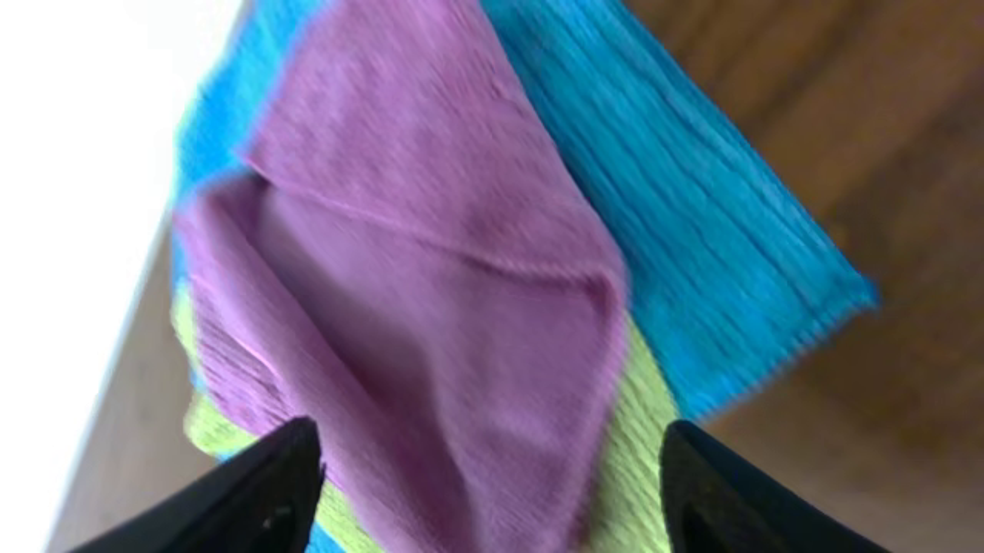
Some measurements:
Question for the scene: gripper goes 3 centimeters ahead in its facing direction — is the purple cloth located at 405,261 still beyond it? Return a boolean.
True
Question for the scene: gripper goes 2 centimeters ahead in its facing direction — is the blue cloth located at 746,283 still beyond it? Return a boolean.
True
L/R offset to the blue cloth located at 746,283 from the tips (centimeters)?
5.9 centimeters right
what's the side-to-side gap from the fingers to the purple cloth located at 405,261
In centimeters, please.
2.6 centimeters left
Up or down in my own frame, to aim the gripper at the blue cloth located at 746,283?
Up
